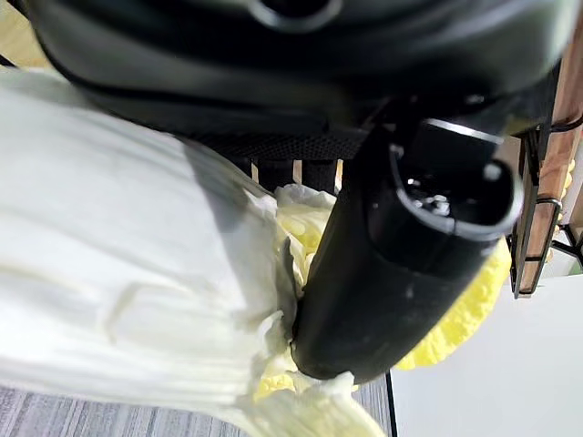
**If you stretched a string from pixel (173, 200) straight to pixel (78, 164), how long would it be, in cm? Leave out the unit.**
2.2

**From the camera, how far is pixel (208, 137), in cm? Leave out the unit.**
7.0

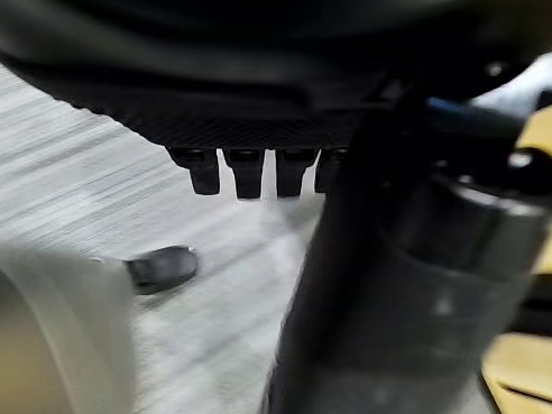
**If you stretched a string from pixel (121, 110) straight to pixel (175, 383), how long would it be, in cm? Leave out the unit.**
58.5

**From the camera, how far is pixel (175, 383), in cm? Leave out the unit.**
53.9

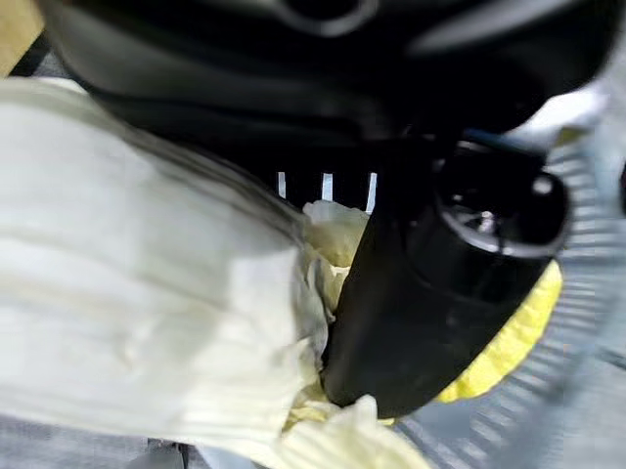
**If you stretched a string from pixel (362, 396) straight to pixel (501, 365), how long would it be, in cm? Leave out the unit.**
5.8

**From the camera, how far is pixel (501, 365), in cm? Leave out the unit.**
10.2

